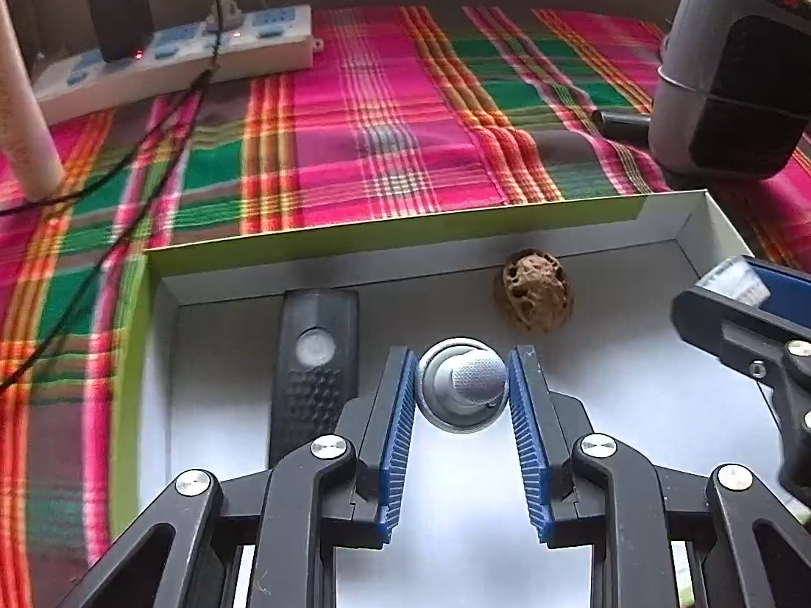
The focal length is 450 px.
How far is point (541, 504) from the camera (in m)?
0.07
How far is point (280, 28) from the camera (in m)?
0.29
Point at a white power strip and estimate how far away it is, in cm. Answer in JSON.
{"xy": [274, 40], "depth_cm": 27.4}
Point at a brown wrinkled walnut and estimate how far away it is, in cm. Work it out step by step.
Location: (532, 290)
Opposite edges: (516, 254), (549, 331)
Apparent size = sqrt((549 - 516)^2 + (331 - 254)^2) = 84 px
Real size ≈ 3.0 cm
Depth = focal length * real size / apparent size = 450 * 3.0 / 84 = 16.1 cm
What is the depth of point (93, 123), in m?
0.24
